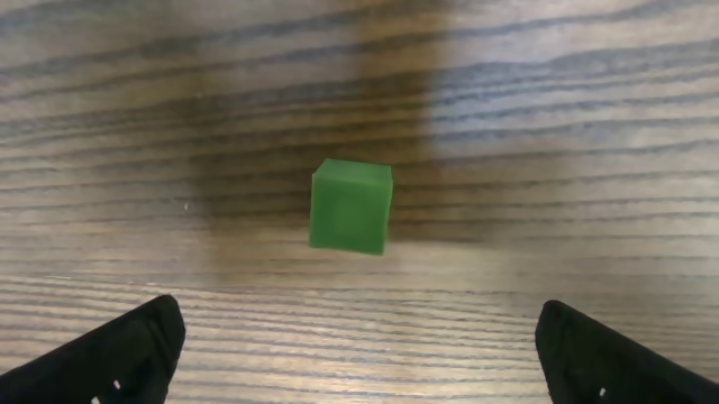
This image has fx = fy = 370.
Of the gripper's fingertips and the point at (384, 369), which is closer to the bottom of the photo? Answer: the point at (384, 369)
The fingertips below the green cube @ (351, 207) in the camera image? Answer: yes
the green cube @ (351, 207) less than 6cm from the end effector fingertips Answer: yes
